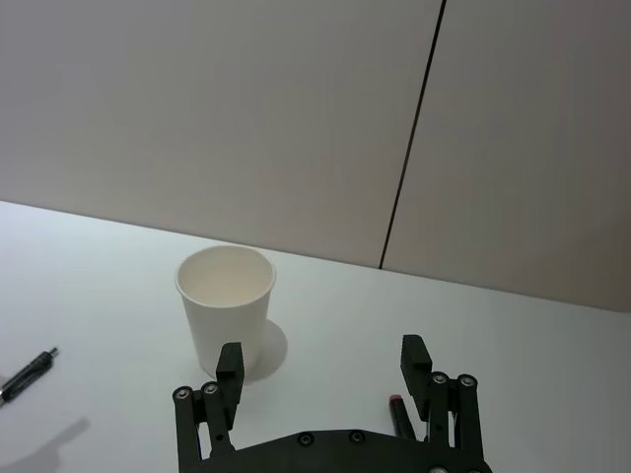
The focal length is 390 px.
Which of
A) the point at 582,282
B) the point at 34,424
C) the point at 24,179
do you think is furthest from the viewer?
the point at 24,179

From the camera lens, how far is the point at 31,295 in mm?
443

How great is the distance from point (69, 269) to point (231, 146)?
255 mm

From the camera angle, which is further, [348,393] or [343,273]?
[343,273]

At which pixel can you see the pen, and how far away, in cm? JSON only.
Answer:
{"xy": [398, 406], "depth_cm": 36.2}

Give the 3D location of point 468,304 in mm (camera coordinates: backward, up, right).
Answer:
(-522, -90, 210)

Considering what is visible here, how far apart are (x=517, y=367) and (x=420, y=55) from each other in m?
0.369

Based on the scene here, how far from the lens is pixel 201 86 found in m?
0.457

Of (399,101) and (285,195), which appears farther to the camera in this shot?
(285,195)

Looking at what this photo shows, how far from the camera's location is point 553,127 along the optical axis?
16.29 inches

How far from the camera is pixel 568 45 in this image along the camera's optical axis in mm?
373

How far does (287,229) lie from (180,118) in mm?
198

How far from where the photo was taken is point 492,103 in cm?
41.4

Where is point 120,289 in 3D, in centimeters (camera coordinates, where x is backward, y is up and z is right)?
(-46.7, -6.3, -23.2)

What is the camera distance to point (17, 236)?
0.520 metres

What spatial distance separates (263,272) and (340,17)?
27.2 centimetres

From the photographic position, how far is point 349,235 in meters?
0.534

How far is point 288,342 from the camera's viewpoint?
1.430ft
